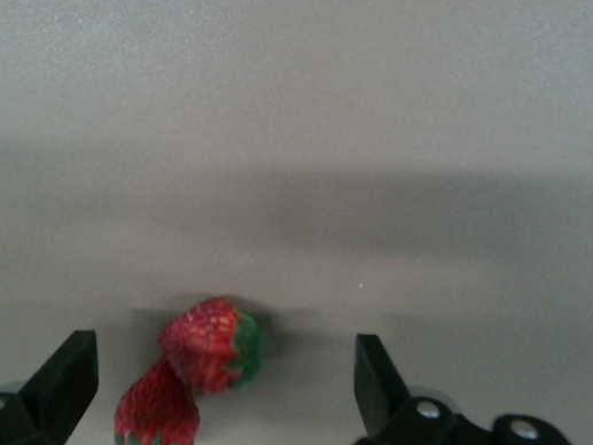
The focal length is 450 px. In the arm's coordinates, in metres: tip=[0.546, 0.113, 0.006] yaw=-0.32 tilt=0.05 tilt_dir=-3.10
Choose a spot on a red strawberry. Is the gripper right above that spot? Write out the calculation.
Red strawberry: pixel (212, 345)
Where the gripper would land: (230, 343)
Gap right in the image ≈ -0.006 m
Gap up in the image ≈ 0.002 m
Image right, in the arm's axes = (cos(yaw), sin(yaw)) = (cos(-0.32), sin(-0.32)) = (0.949, -0.315)
Image up, in the arm's axes = (-sin(yaw), cos(yaw)) = (0.315, 0.949)
Move = gap right × image right + gap up × image up = -0.006 × (0.949, -0.315) + 0.002 × (0.315, 0.949) = (-0.005, 0.004) m
New position = tip + move = (0.546, 0.113) + (-0.005, 0.004) = (0.541, 0.117) m
Length of the move = √((-0.005)² + 0.004²) = 0.006 m
Lined up (within 0.02 m)? 0.006 < 0.02, so yes
